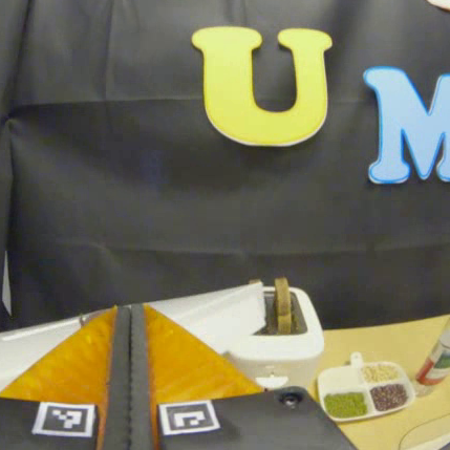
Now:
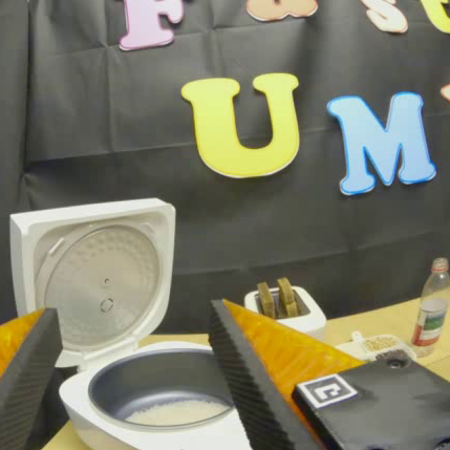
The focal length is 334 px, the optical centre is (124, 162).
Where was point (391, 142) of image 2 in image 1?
[433, 128]
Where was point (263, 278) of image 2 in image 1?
[260, 272]
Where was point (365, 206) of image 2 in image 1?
[394, 199]
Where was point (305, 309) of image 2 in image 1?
[301, 320]
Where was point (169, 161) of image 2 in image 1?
[171, 116]
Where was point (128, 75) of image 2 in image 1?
[134, 18]
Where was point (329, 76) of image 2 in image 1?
[368, 42]
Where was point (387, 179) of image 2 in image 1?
[424, 172]
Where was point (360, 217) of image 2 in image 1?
[386, 212]
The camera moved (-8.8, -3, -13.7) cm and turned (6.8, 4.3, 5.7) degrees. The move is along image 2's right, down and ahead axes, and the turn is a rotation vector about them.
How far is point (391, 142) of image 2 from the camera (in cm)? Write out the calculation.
In image 1: (433, 128)
Lens distortion: too large to triangulate
Depth by eye ≈ 77.1 cm
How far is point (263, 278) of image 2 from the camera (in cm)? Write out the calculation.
In image 1: (260, 272)
Lens distortion: too large to triangulate
Depth by eye ≈ 83.1 cm
